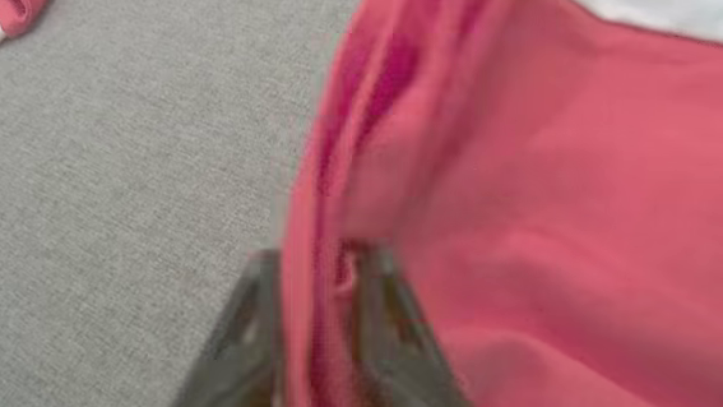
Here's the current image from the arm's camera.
[request] Checking: how far is the surface at (x=494, y=194) from my camera right now in cm? A rough figure will do. Number only.
[reply] 16
[request] Which is nearer to the camera, would you say: the surface at (x=125, y=200) or the surface at (x=554, y=102)?
[reply] surface at (x=554, y=102)
[request] What's the range from the camera to the surface at (x=649, y=253) in cm? A rough figure will do. Number only.
[reply] 15
[request] Compute the depth of the surface at (x=256, y=401) in camera coordinates. Answer in cm. A rough figure will do. Number only.
[reply] 8
[request] Tell me how far into the scene the surface at (x=596, y=189) sits, measured from the camera. Answer in cm. A rough figure will do. Number only.
[reply] 16
